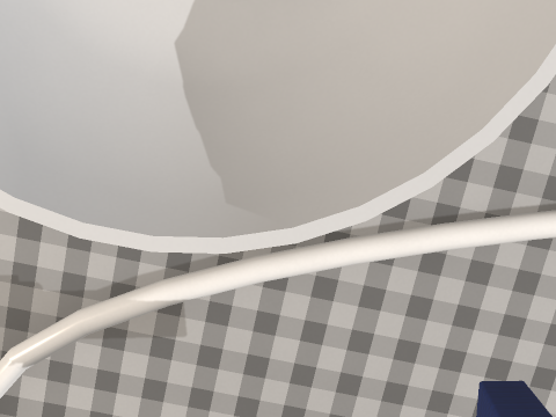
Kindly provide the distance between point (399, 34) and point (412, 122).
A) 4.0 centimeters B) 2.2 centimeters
B) 2.2 centimeters
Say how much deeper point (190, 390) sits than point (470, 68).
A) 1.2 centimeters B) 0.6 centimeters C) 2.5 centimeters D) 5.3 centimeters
D) 5.3 centimeters
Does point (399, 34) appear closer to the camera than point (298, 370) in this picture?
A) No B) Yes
B) Yes
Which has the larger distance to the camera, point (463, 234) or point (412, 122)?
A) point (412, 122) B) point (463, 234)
B) point (463, 234)
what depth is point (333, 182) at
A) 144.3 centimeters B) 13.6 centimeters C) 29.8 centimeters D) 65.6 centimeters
B) 13.6 centimeters
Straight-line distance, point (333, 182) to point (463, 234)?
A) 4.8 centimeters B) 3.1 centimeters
A) 4.8 centimeters
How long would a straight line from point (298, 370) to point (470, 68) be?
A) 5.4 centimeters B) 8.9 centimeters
B) 8.9 centimeters
